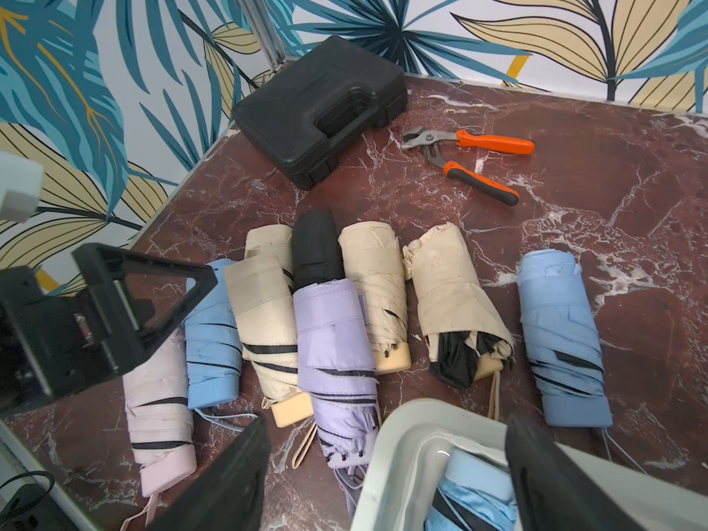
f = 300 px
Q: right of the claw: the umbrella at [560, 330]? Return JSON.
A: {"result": true}
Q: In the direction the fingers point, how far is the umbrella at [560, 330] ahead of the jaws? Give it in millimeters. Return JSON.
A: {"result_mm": 163}
